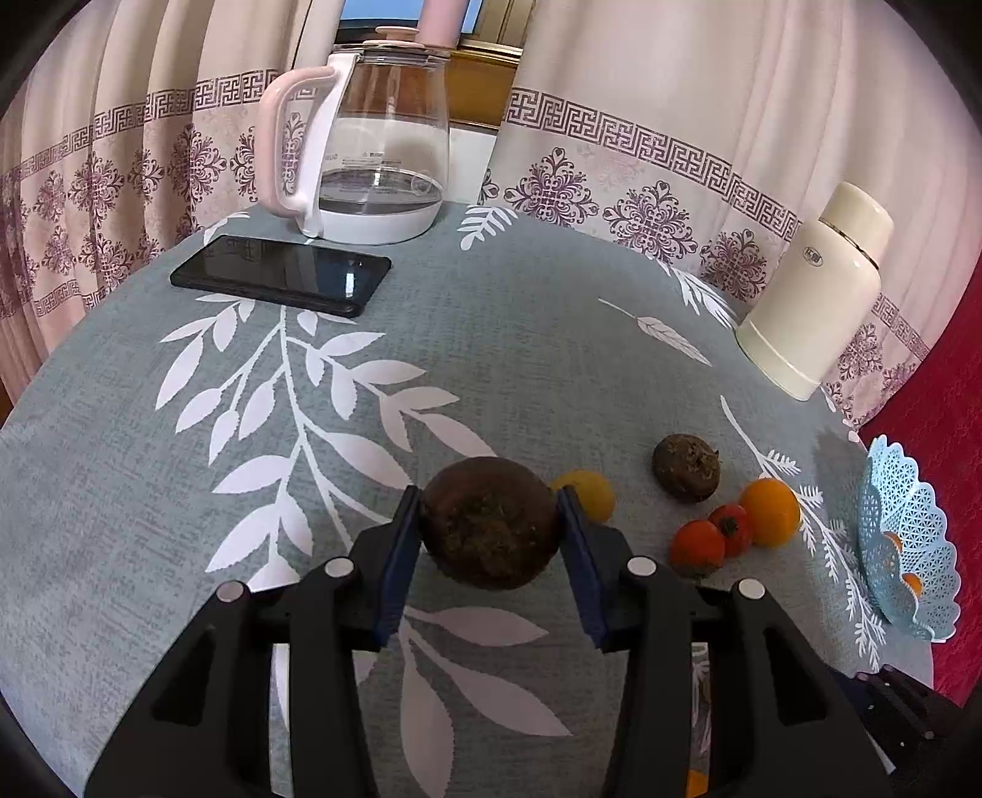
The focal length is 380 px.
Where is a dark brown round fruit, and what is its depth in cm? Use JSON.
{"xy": [489, 527], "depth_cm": 10.1}
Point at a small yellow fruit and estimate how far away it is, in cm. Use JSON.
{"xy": [591, 486], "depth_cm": 15.1}
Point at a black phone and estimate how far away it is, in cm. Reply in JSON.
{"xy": [318, 278], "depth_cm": 23.0}
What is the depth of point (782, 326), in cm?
30.4
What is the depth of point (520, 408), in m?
0.199
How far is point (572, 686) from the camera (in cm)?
10.6
